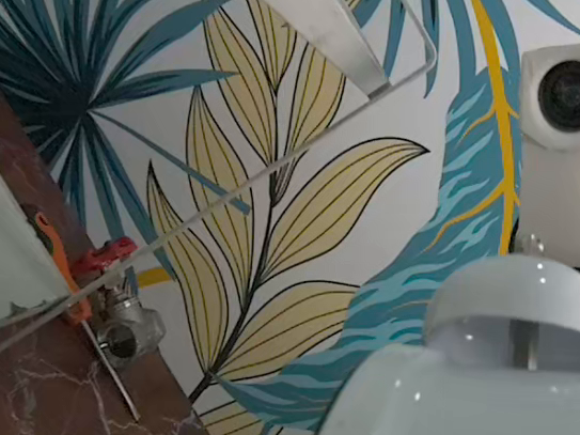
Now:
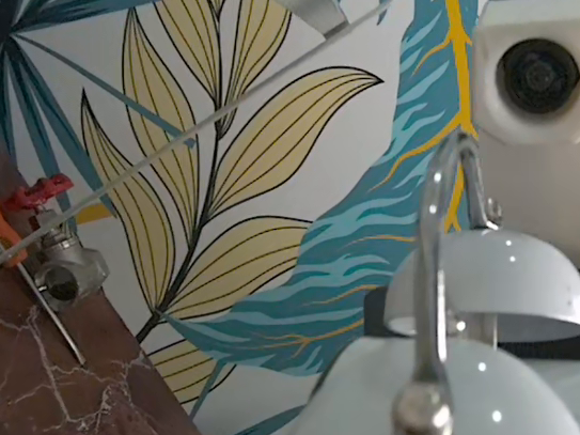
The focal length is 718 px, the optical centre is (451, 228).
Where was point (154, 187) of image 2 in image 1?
[210, 251]
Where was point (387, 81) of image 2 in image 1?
[433, 151]
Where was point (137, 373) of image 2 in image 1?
[188, 432]
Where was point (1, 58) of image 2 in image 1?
[78, 132]
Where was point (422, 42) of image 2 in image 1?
[467, 113]
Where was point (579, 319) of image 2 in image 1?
moved
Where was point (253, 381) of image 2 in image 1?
out of view
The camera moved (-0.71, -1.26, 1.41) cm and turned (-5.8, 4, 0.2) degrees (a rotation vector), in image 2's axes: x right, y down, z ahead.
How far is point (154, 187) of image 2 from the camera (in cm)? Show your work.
In image 1: (210, 251)
Lens distortion: small
Without the rotation = (210, 251) rotated by (5.8, -4, -0.2) degrees = (152, 179)
Parallax in y = 179 - 187 = -8 px, too small to triangulate
Depth by eye ~ 73.9 cm
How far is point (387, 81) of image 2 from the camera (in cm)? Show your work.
In image 1: (433, 151)
Lens distortion: small, but non-square pixels can throw off triangulation
Depth by eye ~ 73.7 cm
